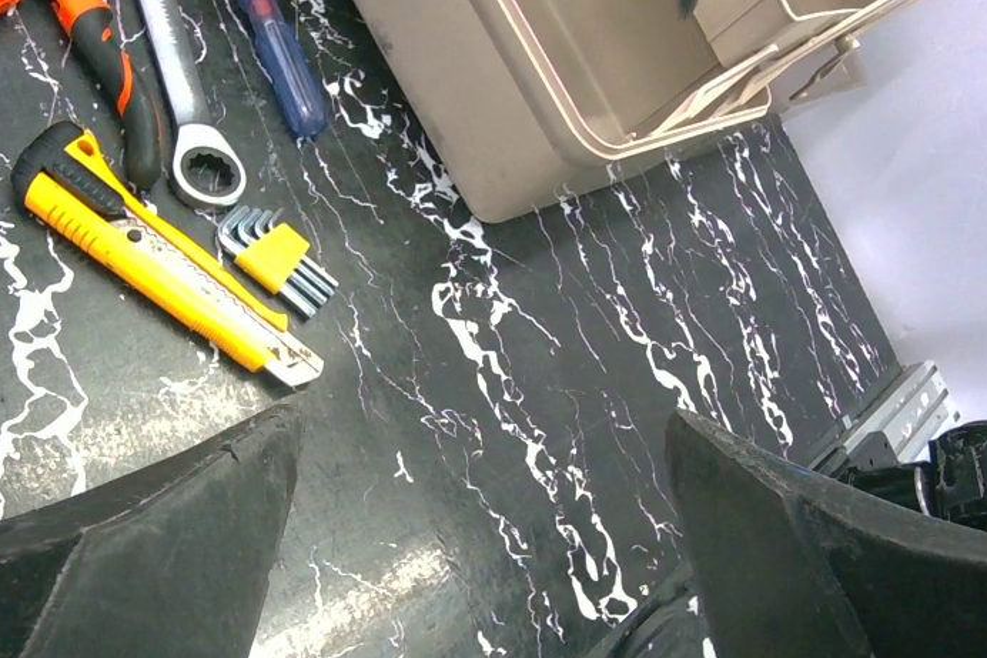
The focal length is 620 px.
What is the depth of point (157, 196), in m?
0.274
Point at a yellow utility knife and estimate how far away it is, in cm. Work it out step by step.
Position in the image: (72, 191)
Opposite edges: (30, 144), (285, 383)
Apparent span = sqrt((285 - 30)**2 + (383 - 144)**2) = 349 px
Physical span ~ 13.4 cm
Depth = focal length * physical span / apparent span = 620 * 13.4 / 349 = 23.8 cm
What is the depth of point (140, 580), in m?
0.082
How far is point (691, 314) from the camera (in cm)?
47.5
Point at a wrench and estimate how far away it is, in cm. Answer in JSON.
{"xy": [201, 147], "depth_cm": 28.2}
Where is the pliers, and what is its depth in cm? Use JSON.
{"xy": [91, 30], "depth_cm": 26.3}
